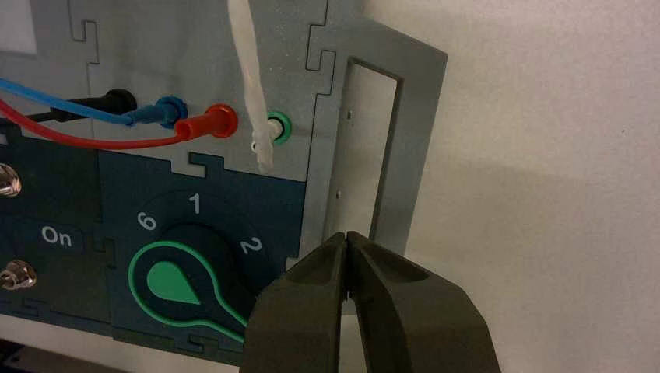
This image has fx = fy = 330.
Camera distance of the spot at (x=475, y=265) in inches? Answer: 7.4
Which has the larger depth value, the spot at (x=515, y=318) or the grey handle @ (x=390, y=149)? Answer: spot at (x=515, y=318)
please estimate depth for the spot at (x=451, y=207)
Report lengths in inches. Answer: 7.1
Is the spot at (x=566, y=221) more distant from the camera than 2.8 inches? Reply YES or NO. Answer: YES.
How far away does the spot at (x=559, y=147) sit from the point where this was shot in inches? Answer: 6.5
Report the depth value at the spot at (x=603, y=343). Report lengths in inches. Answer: 7.6
